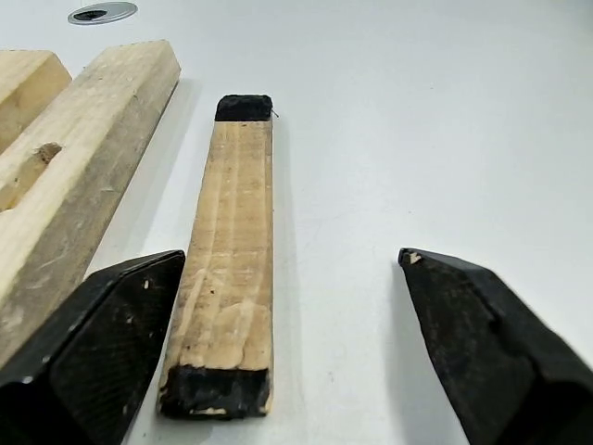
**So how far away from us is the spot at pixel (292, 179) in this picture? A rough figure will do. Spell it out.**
thirteen centimetres

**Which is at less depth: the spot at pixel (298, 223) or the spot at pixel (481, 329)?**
the spot at pixel (481, 329)

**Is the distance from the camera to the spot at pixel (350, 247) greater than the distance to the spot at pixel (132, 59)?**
no

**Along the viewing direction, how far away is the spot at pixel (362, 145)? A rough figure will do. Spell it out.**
fifteen centimetres

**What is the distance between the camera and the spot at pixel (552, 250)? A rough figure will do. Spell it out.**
eleven centimetres

